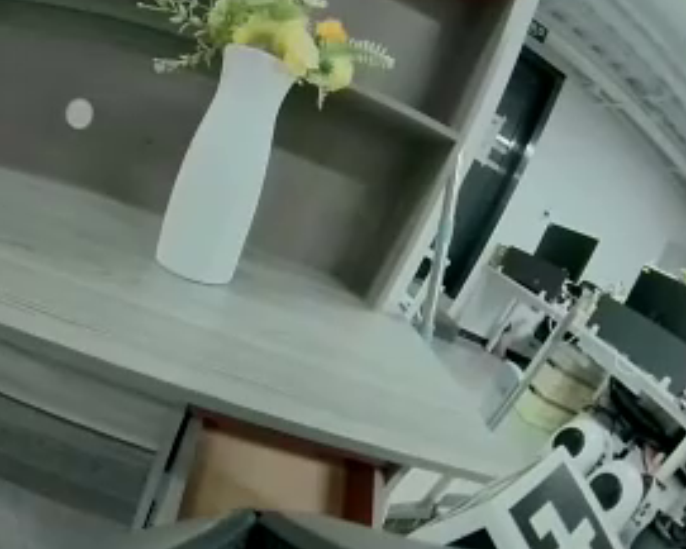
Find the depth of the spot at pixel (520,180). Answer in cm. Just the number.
354.5
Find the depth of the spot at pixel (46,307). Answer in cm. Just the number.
21.7
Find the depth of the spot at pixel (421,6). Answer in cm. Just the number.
57.4
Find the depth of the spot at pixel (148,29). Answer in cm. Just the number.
50.6
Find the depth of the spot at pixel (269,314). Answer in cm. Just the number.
38.7
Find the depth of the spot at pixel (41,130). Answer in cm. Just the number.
50.2
